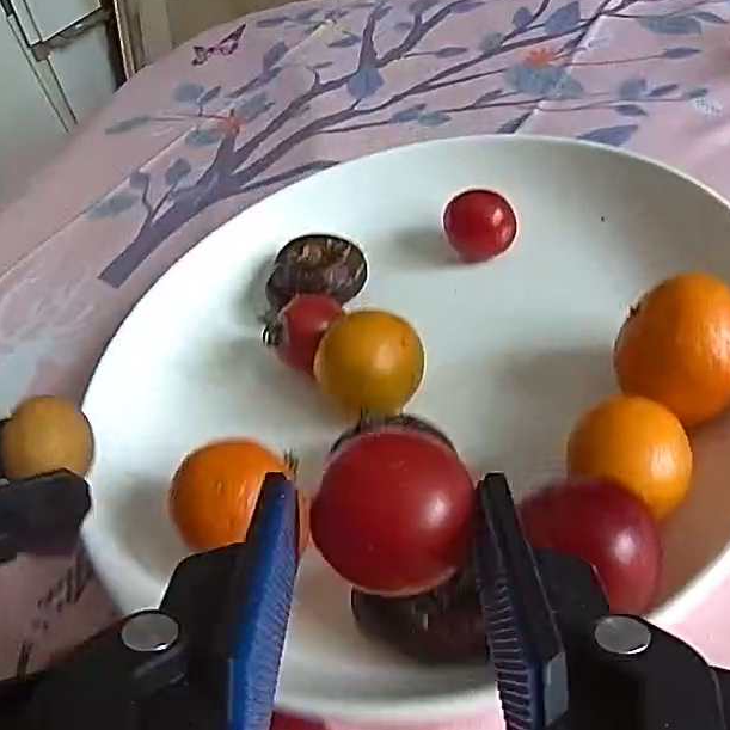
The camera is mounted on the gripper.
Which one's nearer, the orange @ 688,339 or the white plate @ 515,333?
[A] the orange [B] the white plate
[A]

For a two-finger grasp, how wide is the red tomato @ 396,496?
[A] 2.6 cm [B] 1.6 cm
[A]

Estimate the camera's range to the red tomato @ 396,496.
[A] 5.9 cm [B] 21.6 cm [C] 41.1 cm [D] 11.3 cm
[D]

